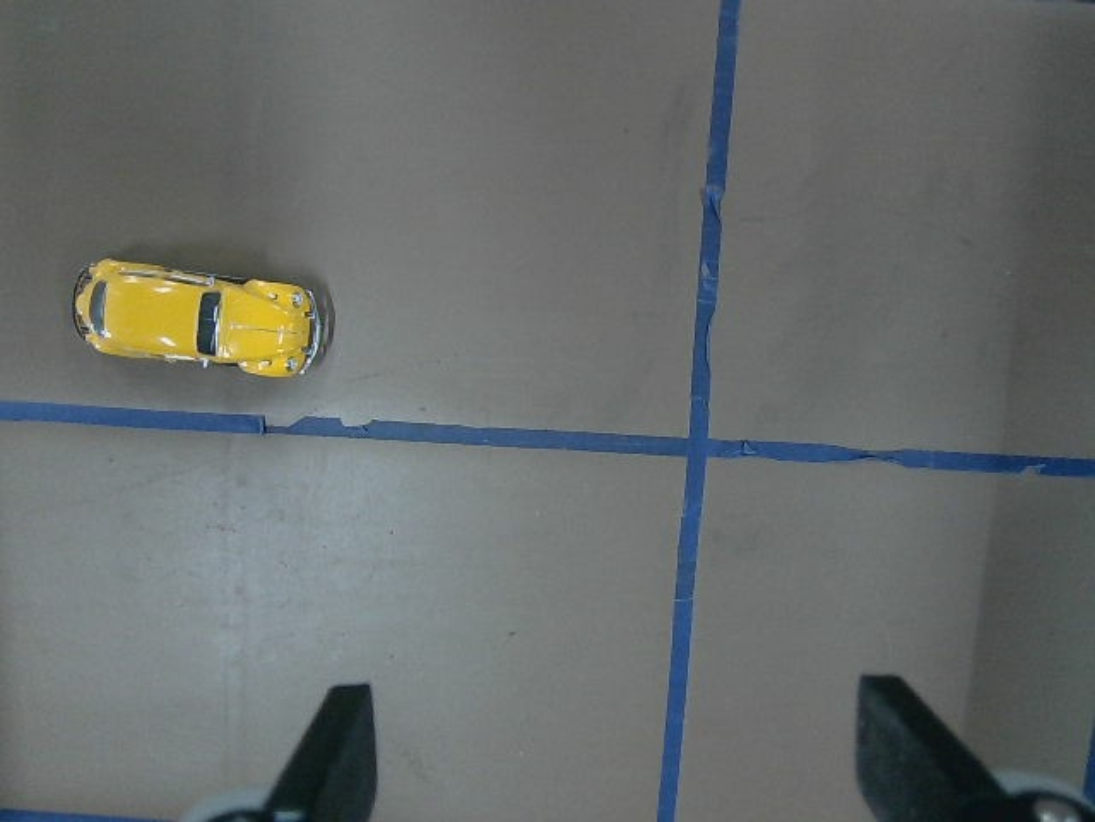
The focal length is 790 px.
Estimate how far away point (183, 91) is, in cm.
40.5
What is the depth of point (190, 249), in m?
0.416
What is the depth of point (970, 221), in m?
0.407
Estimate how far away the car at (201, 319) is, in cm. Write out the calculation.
Physical size: about 12.2 cm
Endpoints: (72, 301), (321, 336)
Apparent size = sqrt((321 - 72)^2 + (336 - 301)^2) = 251 px
Depth = focal length * physical size / apparent size = 790 * 12.2 / 251 = 38.4 cm
